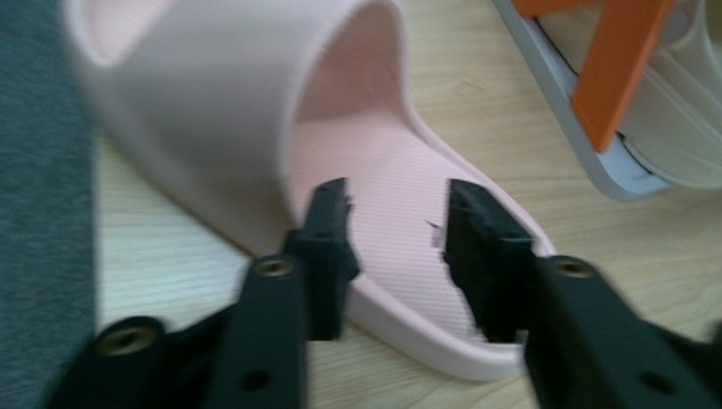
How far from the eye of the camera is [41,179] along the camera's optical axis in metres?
0.91

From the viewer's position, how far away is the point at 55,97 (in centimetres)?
99.1

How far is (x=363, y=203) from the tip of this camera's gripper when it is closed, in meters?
0.04

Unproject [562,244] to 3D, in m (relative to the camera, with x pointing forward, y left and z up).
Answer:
(0.207, -0.113, -0.022)

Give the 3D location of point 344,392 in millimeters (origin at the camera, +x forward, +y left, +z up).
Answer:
(150, 7, -76)

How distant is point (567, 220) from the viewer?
21.4 cm

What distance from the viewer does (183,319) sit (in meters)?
0.14

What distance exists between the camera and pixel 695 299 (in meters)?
0.22

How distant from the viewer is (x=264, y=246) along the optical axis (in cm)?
14.8

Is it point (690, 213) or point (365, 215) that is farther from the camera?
point (690, 213)

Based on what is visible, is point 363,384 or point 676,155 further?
point 676,155

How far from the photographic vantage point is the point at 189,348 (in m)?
0.07

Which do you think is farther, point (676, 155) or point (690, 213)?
point (690, 213)

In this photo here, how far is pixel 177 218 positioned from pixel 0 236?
3.363ft

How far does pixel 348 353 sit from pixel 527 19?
24.6 centimetres

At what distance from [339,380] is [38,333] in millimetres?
973

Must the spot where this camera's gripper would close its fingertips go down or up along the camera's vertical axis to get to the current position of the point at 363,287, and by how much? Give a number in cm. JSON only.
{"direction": "down", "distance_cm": 2.3}

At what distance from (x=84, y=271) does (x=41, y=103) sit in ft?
1.60

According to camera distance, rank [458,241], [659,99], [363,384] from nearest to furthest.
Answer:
[458,241] < [363,384] < [659,99]

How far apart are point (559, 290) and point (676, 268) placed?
221 millimetres

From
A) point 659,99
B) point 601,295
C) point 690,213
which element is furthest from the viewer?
point 690,213

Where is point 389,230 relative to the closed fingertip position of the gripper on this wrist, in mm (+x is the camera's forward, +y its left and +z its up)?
(40, -2, -3)

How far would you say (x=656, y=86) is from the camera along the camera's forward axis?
210 mm

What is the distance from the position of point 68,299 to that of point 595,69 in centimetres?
105.7

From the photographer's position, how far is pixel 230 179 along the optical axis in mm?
132

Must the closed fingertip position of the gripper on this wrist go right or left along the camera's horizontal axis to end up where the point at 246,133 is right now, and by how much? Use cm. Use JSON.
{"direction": "left", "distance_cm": 4.7}

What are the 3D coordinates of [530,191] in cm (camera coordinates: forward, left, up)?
(21.4, -9.8, 0.8)
